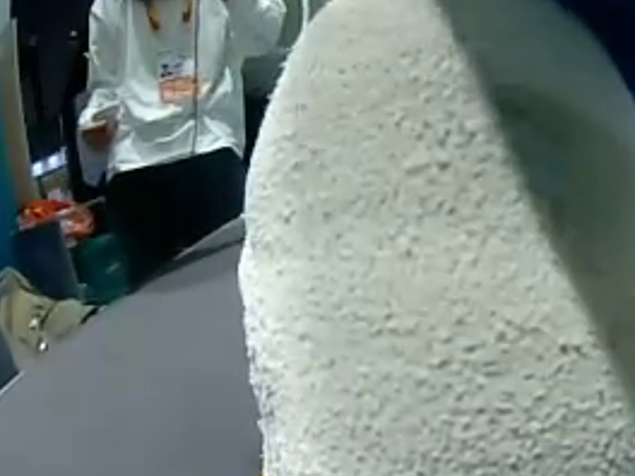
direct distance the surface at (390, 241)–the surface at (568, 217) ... 0.02 m
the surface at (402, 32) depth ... 0.07 m
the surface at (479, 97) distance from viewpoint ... 0.06 m
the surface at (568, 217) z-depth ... 0.06 m
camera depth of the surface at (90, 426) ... 0.24 m
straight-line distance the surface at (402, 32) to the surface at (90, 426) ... 0.25 m
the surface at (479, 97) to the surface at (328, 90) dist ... 0.02 m
